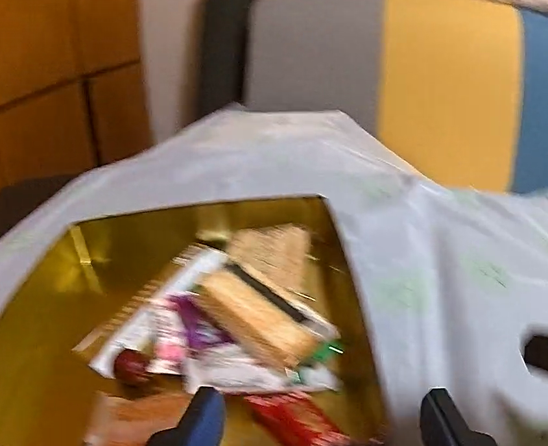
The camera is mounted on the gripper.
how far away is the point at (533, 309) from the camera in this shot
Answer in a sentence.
The point at (533, 309) lies at roughly 0.284 m from the camera.

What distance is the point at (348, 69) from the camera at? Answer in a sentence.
The point at (348, 69) has a depth from the camera of 0.966 m.

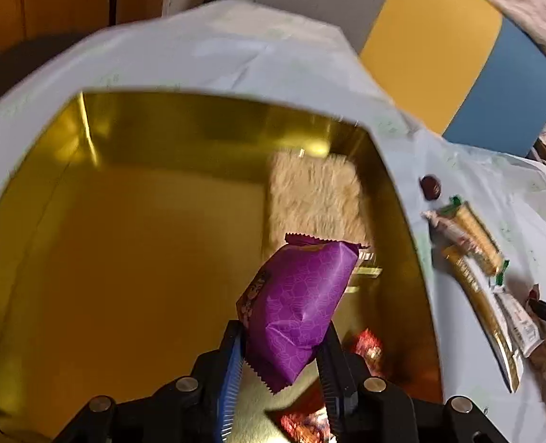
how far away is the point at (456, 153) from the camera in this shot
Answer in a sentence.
The point at (456, 153) lies at roughly 0.382 m from the camera.

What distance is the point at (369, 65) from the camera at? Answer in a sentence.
The point at (369, 65) has a depth from the camera of 0.771 m.

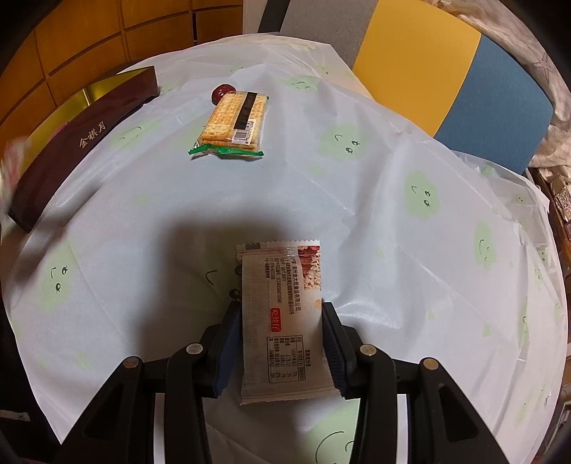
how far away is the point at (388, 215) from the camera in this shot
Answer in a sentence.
The point at (388, 215) lies at roughly 0.160 m from the camera.

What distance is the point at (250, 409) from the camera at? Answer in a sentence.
The point at (250, 409) has a depth from the camera of 0.096 m.

